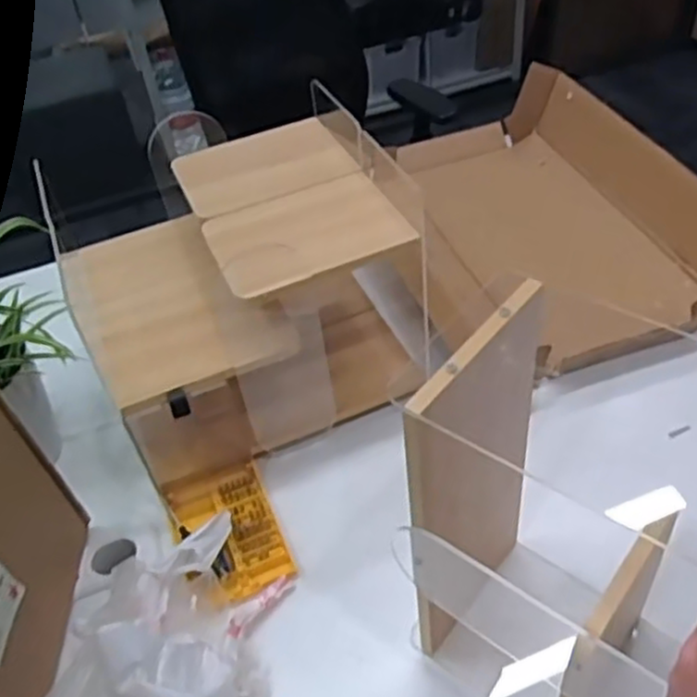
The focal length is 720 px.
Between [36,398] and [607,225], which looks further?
[607,225]

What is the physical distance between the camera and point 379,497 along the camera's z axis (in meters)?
0.817

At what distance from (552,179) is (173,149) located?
6.265 feet

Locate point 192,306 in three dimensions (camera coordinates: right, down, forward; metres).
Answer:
(-0.176, -0.048, 0.819)

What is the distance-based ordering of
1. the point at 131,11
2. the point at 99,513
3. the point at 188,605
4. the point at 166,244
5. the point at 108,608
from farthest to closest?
the point at 131,11 → the point at 166,244 → the point at 99,513 → the point at 188,605 → the point at 108,608

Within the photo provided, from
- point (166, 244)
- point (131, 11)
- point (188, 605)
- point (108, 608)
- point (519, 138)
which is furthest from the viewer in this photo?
point (131, 11)

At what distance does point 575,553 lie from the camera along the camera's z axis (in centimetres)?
75.9

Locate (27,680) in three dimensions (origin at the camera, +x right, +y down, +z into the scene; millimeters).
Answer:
(-286, 296, 644)

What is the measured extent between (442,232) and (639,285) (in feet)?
1.000

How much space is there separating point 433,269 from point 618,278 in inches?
10.36

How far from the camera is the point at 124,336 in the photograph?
0.802 meters

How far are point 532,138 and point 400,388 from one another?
2.018 feet

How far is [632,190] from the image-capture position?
3.525ft

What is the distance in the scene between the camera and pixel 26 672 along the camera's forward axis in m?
0.647

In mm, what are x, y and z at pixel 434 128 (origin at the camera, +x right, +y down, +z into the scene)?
(204, -518, 1707)

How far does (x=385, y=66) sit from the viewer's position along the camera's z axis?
2748mm

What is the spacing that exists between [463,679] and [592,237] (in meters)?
0.701

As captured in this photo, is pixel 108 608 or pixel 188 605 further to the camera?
pixel 188 605

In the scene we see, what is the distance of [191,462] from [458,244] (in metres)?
0.534

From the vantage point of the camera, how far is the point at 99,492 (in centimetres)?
85.9

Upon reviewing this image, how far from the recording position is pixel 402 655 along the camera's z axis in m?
0.696

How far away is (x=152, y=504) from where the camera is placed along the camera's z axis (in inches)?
33.14

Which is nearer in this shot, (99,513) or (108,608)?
(108,608)
